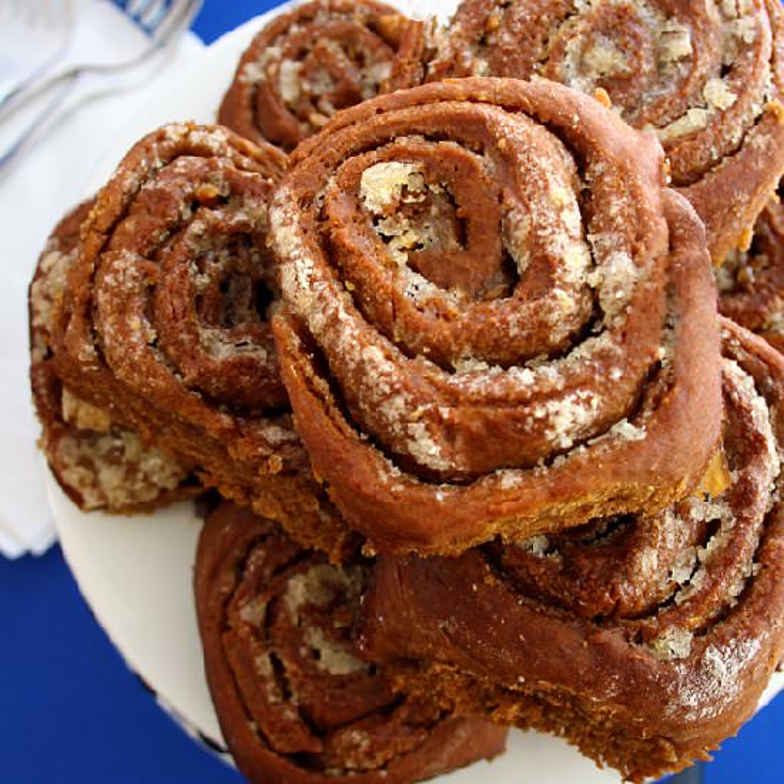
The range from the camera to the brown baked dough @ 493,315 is 277 mm.
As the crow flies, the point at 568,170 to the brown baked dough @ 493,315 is 33 mm.
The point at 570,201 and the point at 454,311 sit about 30 mm from each other.
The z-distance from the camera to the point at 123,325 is 325 mm.
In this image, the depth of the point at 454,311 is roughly 279 mm.
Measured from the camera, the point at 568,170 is 286 mm away.
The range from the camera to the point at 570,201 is 282 mm.
